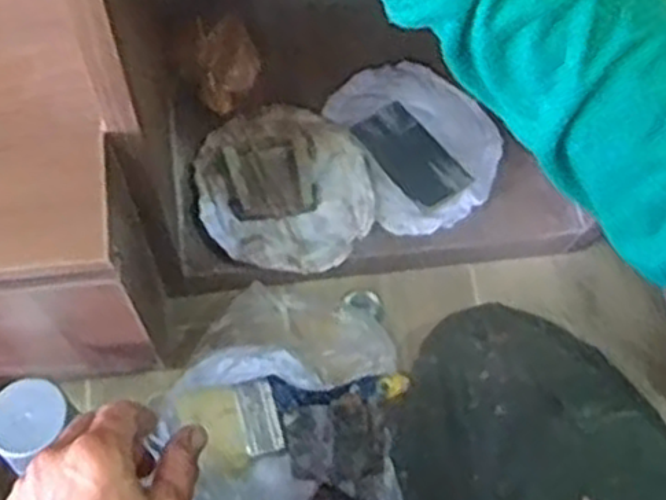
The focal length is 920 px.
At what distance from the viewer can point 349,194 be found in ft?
3.099

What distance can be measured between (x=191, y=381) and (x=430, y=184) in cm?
31.4

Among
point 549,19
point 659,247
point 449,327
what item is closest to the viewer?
point 549,19

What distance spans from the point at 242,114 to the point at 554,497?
0.505 m

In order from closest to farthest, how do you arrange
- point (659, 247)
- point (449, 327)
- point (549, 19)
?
point (549, 19)
point (659, 247)
point (449, 327)

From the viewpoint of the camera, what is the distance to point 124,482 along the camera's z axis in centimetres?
43.3

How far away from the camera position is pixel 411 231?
950mm

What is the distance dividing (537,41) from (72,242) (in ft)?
1.134

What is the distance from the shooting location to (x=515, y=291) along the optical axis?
1.031m

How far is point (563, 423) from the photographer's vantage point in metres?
0.727

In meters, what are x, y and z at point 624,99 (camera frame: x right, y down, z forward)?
(0.106, -0.055, 0.337)

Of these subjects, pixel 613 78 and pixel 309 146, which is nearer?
pixel 613 78

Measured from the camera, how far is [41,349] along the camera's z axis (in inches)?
29.82

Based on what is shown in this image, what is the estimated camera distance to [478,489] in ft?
2.380

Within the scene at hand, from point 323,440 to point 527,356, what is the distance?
21.5 centimetres

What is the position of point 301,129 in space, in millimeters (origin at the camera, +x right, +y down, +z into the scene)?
(-33, -125, 955)

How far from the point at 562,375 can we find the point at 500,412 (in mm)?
59

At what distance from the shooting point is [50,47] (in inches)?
23.65

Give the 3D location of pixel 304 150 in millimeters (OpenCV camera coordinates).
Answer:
(-30, -103, 944)

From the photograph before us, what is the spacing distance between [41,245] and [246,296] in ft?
1.396

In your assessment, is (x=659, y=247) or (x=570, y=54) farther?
(x=659, y=247)

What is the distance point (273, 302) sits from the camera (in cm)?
98.4

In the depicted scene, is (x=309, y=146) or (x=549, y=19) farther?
(x=309, y=146)
